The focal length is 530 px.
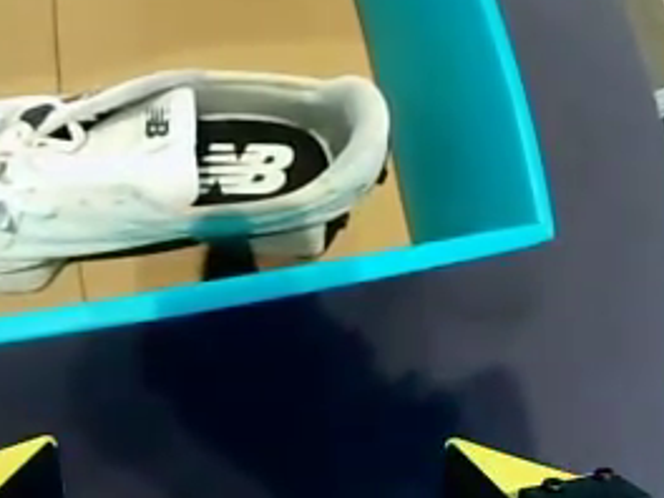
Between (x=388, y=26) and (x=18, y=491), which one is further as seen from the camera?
(x=388, y=26)

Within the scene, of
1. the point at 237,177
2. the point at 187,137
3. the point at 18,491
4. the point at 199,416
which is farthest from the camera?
the point at 199,416

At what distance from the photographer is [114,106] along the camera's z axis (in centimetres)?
21.3

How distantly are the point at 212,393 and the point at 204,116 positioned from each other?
0.164m

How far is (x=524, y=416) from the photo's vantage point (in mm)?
370

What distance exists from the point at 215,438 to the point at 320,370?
0.079m

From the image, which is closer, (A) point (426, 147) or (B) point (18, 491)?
(B) point (18, 491)

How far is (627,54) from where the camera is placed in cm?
44.6

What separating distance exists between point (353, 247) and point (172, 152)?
0.526ft

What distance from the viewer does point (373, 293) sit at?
0.343 m

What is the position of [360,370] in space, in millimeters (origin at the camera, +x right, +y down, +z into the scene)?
(20, 78, 336)

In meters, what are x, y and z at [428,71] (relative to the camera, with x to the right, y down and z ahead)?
(0.057, -0.100, 0.288)

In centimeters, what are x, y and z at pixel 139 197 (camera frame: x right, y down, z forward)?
(-7.5, -2.1, 19.7)

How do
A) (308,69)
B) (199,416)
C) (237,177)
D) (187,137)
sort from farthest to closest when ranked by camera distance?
1. (308,69)
2. (199,416)
3. (237,177)
4. (187,137)

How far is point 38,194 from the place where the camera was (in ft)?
0.641

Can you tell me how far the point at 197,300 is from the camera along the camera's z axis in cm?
17.7

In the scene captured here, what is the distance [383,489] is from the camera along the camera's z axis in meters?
0.334

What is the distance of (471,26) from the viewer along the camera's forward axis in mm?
240

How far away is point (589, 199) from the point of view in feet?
1.334

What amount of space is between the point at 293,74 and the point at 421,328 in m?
0.189

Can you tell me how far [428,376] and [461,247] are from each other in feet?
0.544

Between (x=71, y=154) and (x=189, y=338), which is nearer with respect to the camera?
(x=71, y=154)

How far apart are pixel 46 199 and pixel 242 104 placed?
110mm
